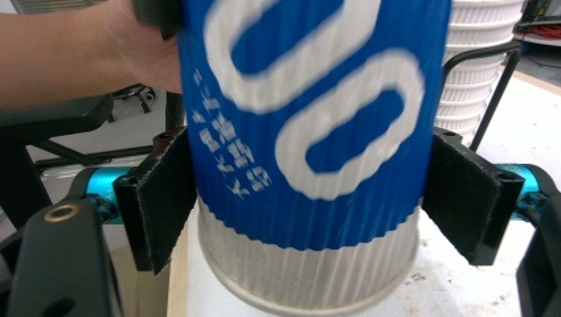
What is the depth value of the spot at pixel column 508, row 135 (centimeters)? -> 33.3 cm.
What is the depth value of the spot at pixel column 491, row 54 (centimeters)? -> 20.1 cm.
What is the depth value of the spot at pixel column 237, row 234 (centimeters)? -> 8.2 cm.
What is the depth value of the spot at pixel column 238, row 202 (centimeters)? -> 7.7 cm.
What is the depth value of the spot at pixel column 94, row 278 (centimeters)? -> 4.9 cm.
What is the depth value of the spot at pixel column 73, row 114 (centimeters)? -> 33.7 cm.
